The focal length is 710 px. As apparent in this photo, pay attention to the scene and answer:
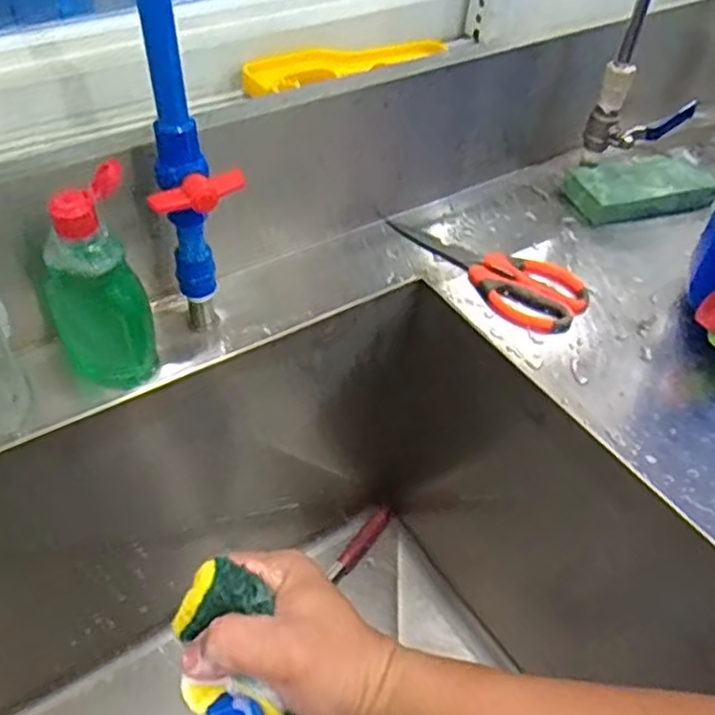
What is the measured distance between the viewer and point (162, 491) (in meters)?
0.968

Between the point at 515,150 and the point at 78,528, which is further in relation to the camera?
the point at 78,528

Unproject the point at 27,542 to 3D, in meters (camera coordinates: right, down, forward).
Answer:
(-0.392, 0.219, 0.840)

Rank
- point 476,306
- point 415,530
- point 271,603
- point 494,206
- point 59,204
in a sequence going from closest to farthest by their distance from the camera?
point 271,603 → point 59,204 → point 476,306 → point 494,206 → point 415,530

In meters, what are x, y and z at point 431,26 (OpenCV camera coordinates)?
(0.074, -0.333, 0.712)

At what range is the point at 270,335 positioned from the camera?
22.91 inches

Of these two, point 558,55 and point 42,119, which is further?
point 558,55

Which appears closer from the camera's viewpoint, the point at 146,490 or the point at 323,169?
the point at 323,169

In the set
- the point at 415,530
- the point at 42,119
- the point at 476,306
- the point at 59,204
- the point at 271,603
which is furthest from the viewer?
the point at 415,530

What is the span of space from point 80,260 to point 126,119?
6.46 inches

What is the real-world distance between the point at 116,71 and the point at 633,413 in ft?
1.578

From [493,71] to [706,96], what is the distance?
17.45 inches

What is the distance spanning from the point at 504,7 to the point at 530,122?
11.4 cm

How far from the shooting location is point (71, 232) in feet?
1.496

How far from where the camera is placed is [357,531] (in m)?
0.866

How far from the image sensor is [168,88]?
1.470 feet

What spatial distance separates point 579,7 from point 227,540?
0.747m

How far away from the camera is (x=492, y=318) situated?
0.626 meters

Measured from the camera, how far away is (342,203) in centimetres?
67.1

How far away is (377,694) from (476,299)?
0.387 m

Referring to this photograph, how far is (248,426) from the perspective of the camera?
1.000 m

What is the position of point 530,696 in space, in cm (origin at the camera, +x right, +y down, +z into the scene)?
(7.8, 15.2, 31.9)

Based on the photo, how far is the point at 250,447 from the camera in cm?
100.0
